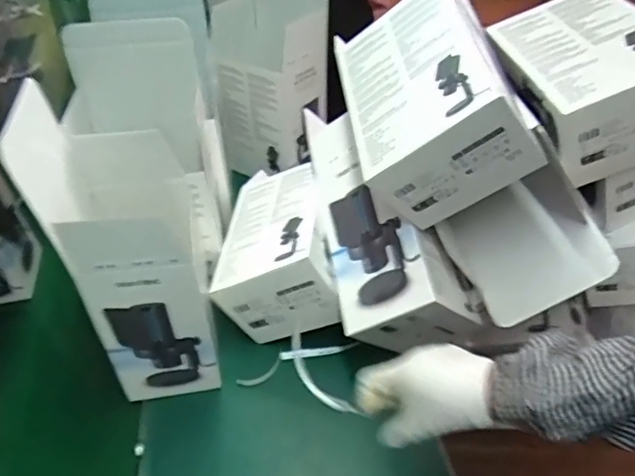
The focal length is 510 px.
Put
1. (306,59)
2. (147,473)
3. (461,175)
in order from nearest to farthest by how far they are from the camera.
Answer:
1. (461,175)
2. (147,473)
3. (306,59)

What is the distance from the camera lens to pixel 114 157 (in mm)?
584

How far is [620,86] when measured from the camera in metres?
0.550

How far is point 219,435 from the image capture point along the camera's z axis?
614 mm

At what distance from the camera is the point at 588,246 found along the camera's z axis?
57.9 centimetres

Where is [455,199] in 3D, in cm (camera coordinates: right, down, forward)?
(14.9, -4.1, 55.1)

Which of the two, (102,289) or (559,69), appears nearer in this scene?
(102,289)

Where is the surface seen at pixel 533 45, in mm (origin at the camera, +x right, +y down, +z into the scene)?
(268, -238, 639)

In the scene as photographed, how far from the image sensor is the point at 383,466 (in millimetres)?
584

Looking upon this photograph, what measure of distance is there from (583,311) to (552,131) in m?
0.321

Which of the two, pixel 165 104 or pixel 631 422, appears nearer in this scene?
pixel 631 422

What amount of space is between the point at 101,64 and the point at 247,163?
37.7 centimetres

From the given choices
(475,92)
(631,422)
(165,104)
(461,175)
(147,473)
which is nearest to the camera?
(631,422)

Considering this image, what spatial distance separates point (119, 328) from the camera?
21.69 inches

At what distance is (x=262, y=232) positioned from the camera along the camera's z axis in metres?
0.680

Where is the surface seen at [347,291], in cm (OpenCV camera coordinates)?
(3.6, 6.4, 60.2)

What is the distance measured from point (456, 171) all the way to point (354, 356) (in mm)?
301

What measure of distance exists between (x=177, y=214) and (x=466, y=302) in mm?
384

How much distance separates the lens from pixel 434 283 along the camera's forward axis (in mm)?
571

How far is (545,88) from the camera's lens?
0.590m

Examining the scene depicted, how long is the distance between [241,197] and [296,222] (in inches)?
6.62

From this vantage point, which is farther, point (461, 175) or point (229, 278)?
point (229, 278)

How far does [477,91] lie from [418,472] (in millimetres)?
417
